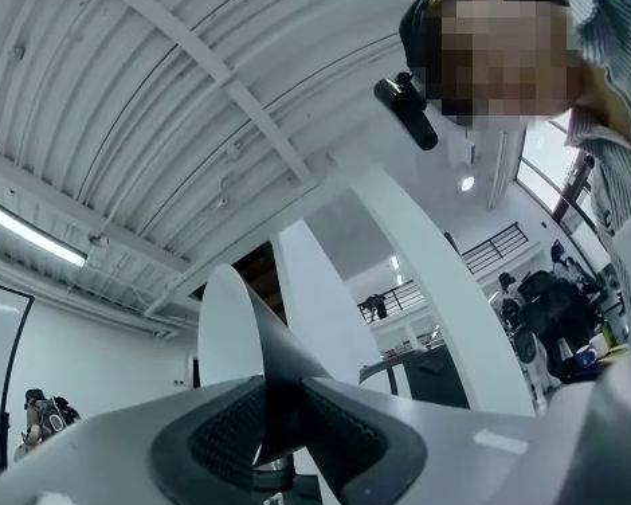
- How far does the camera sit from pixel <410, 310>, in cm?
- around 621.0 centimeters
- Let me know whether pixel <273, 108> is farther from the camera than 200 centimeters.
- no
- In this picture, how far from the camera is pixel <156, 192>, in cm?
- around 148.4 centimeters
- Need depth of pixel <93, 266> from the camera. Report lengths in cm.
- around 156.7 centimeters
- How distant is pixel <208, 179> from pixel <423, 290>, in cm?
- around 179.0 centimeters
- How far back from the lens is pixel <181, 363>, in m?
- around 2.781 meters
